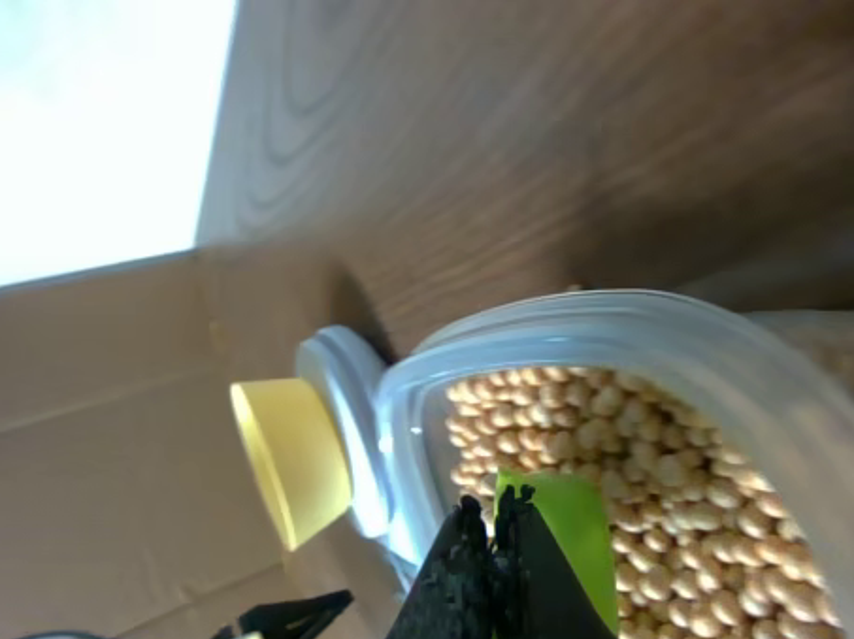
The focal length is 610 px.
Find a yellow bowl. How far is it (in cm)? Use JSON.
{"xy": [285, 425], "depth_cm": 37.4}
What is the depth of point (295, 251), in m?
0.509
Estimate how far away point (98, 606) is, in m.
0.994
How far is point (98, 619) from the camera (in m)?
0.993
